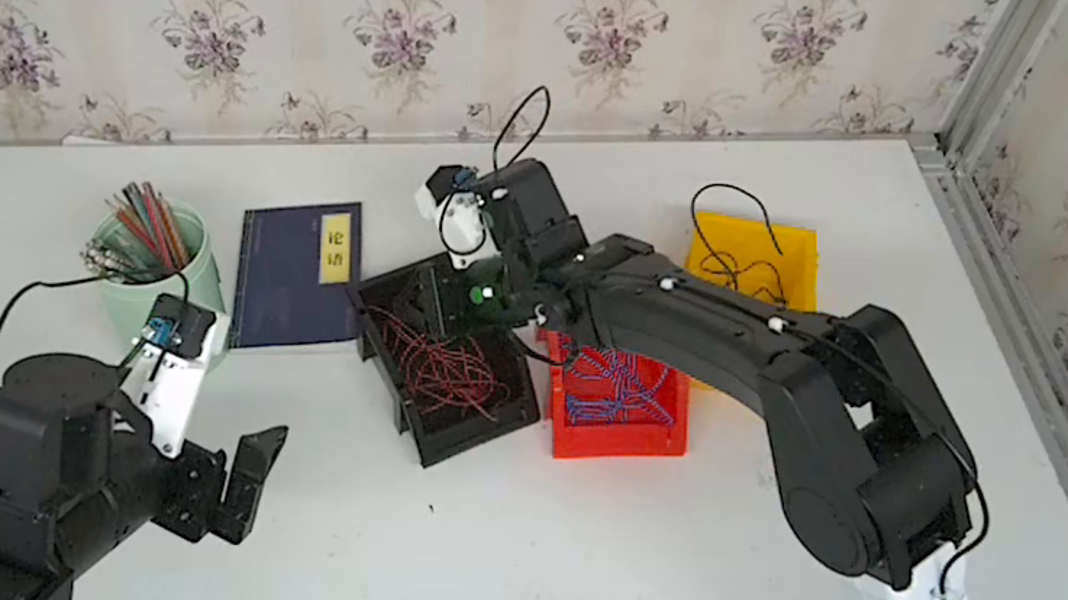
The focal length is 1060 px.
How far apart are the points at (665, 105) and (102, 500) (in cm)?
85.9
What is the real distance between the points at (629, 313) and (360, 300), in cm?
34.8
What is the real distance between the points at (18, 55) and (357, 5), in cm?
38.8
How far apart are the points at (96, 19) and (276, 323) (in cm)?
39.5
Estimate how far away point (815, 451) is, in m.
0.563
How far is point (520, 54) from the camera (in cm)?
119.0
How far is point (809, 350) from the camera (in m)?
0.598
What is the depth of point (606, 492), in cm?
95.2
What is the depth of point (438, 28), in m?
1.169
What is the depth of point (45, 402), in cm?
52.4
